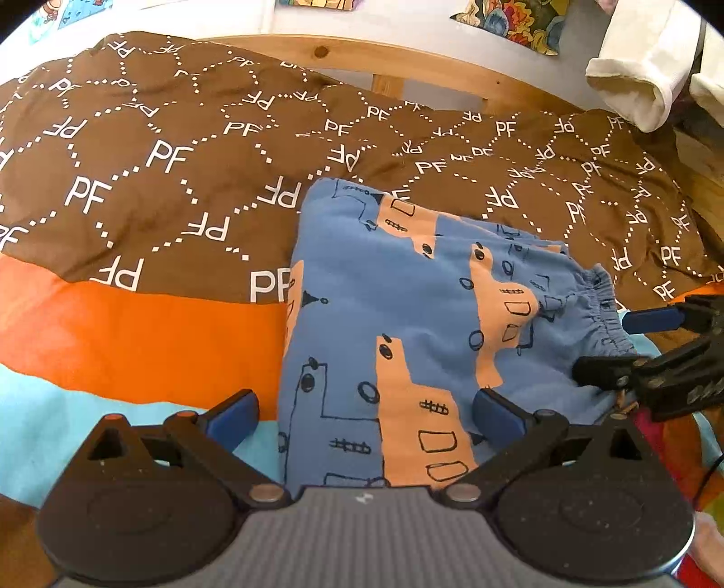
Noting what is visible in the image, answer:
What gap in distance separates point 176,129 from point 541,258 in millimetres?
305

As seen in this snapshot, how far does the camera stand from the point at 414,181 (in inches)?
11.33

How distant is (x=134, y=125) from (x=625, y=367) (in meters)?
0.377

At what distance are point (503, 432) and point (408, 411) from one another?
40 millimetres

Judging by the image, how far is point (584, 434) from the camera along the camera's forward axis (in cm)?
7.7

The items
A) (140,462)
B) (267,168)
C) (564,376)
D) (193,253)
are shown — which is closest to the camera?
(140,462)

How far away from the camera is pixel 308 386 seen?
137 millimetres

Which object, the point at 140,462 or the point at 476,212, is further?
the point at 476,212

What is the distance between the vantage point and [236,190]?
237 millimetres

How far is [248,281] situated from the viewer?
196mm

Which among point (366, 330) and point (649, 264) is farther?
point (649, 264)

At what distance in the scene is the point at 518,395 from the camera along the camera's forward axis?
0.159 metres

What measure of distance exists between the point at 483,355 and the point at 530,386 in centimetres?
3.4

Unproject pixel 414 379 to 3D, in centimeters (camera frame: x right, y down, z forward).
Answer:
(2.1, 2.9, 14.7)

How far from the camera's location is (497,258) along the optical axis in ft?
0.671

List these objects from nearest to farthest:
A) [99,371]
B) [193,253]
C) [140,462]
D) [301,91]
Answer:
[140,462], [99,371], [193,253], [301,91]

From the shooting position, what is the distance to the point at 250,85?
301mm

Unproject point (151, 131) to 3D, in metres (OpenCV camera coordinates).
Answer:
(-0.174, -0.148, 0.200)

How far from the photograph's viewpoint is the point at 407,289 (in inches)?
6.95

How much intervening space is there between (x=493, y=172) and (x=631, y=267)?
185mm

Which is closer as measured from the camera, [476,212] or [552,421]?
[552,421]

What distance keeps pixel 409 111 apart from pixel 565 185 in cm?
24.1

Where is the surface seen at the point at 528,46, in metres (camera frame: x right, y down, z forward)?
(0.312, -0.518, 0.436)
